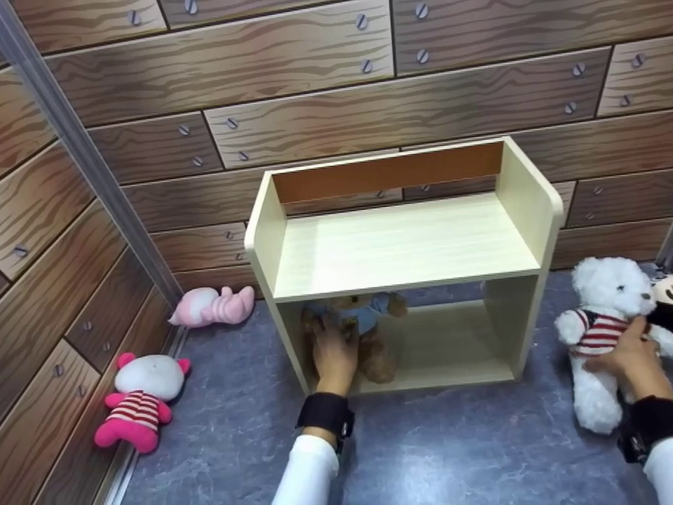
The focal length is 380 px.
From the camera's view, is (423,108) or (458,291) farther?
(458,291)

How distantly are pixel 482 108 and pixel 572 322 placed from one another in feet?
1.326

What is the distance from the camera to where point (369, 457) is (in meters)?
0.653

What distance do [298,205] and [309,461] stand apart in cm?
49.7

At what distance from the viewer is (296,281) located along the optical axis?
580 millimetres

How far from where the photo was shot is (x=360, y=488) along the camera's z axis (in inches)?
24.43

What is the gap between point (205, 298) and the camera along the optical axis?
92.0 centimetres

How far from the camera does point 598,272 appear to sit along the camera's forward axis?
0.669 meters

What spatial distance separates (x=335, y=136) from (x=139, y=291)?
57.4 cm

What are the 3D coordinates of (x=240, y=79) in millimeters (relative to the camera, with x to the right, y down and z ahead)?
(-165, -298, 653)

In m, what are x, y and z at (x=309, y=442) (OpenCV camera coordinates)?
(-0.038, 0.268, 0.543)

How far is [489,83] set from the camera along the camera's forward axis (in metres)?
0.647

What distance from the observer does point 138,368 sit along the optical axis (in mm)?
779

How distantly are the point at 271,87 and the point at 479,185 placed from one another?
17.16 inches

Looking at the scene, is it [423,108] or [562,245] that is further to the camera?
[562,245]

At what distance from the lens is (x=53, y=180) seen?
68.4 centimetres

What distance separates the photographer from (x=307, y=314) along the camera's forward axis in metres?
0.730

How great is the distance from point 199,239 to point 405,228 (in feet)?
1.626

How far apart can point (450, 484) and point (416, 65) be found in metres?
0.681

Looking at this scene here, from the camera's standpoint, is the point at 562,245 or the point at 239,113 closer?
the point at 239,113

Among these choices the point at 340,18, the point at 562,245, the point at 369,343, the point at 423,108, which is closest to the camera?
the point at 340,18

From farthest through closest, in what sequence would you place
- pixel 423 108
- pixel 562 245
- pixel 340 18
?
pixel 562 245
pixel 423 108
pixel 340 18

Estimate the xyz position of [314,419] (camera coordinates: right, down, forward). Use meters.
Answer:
(-0.032, 0.248, 0.571)
